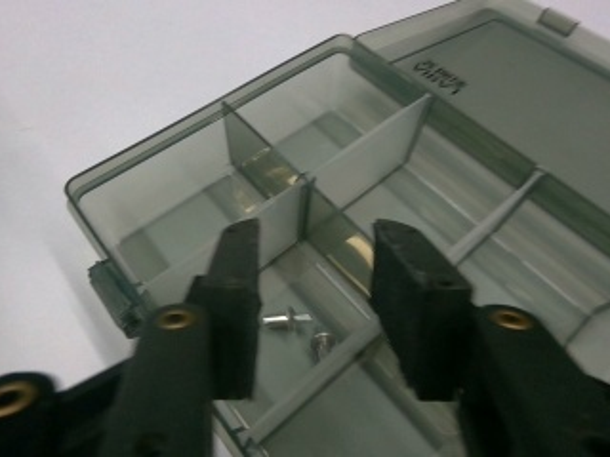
direct distance the surface at x=10, y=80–the surface at x=540, y=223 ... 11 in
more distant: the surface at x=567, y=195 or the surface at x=122, y=280 ... the surface at x=567, y=195
which farther the surface at x=485, y=181 vs the surface at x=10, y=75 ... the surface at x=10, y=75
depth margin the surface at x=540, y=223 over the surface at x=65, y=412 ... 4 in
the surface at x=10, y=80 depth (from camera) ... 8 in
the surface at x=122, y=280 ↔ the surface at x=10, y=75 distance ... 7 in
